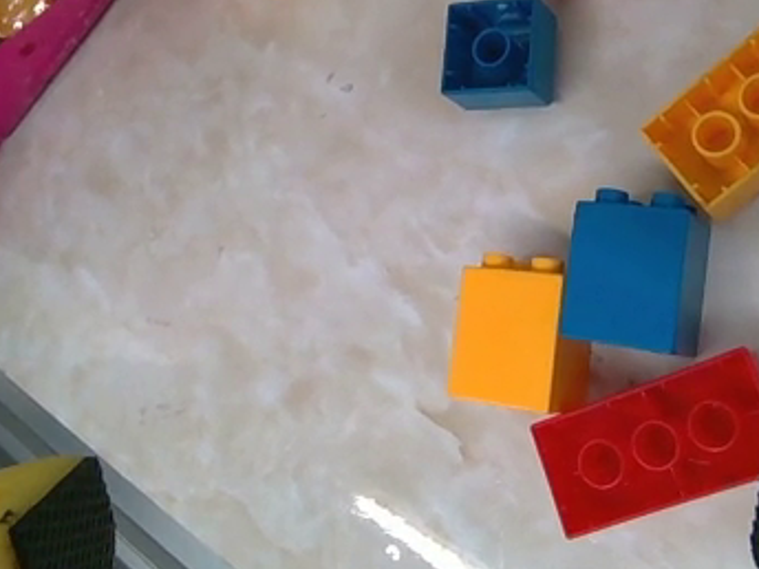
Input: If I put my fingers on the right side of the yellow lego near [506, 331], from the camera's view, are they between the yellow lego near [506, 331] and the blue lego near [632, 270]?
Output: Yes
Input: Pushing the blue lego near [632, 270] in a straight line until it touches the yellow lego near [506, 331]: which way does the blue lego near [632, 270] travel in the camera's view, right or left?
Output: Left
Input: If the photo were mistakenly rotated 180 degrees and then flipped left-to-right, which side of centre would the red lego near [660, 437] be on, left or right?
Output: Right
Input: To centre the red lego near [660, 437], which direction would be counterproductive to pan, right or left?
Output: Left
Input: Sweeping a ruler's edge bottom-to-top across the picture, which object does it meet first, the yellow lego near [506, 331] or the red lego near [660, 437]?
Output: The red lego
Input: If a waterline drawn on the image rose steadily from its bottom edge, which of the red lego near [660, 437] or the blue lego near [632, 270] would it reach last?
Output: The blue lego
